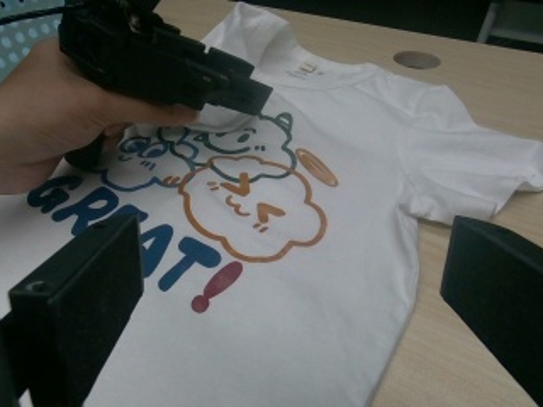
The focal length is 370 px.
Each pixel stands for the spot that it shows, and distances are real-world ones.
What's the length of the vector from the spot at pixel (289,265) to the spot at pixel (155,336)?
approximately 79 mm
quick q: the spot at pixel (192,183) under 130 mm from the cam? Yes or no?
no
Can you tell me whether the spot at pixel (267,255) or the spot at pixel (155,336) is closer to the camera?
the spot at pixel (155,336)
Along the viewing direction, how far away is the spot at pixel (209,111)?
approximately 318 mm
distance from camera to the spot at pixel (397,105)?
approximately 330 mm
